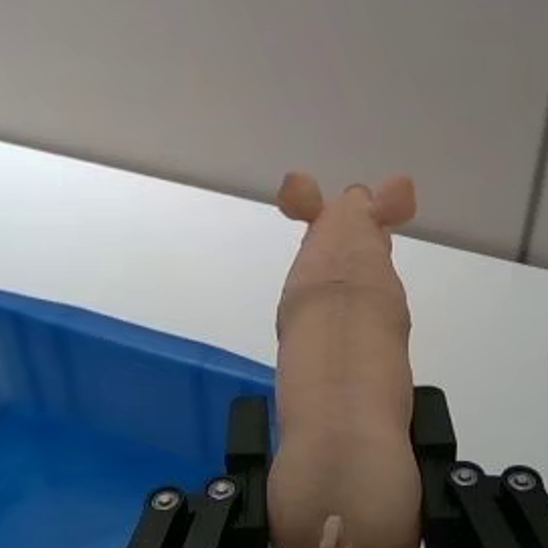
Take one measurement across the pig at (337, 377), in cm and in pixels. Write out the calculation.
Physical size ≈ 2.7 cm
Opposite edges: (278, 377), (411, 377)
Size in the image = 411 − 278 = 133 px
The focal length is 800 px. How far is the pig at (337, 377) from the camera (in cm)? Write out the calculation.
Distance from the camera = focal length × physical size ÷ size in the image = 800 × 2.7 ÷ 133 = 16.2 cm
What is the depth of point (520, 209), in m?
0.522
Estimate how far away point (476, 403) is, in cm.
42.9
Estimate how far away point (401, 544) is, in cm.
14.5
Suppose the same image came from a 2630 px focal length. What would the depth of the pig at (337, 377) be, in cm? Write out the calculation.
Distance from the camera = focal length × physical size ÷ size in the image = 2630 × 2.7 ÷ 133 = 53.4 cm
